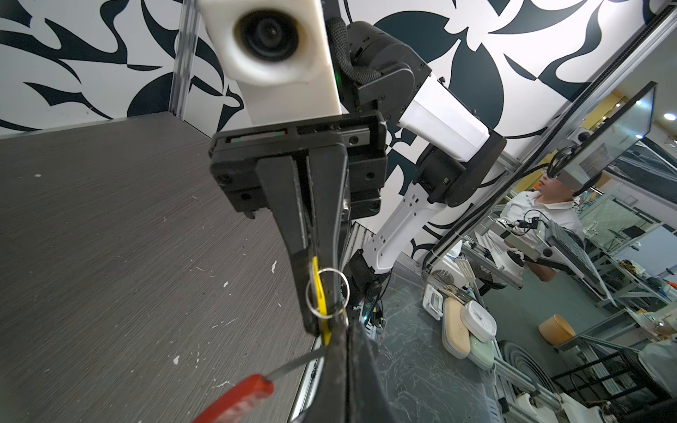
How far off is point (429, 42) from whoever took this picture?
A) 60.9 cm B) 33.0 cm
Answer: A
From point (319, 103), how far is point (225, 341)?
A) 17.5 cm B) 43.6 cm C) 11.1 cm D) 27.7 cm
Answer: B
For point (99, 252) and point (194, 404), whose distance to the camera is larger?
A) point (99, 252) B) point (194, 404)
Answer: A
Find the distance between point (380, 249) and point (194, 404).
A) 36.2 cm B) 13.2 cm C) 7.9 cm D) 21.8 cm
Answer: A
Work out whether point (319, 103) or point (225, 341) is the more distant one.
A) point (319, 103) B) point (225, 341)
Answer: B
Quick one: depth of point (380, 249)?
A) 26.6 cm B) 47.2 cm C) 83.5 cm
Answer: B
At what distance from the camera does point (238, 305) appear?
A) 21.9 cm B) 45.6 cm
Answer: B
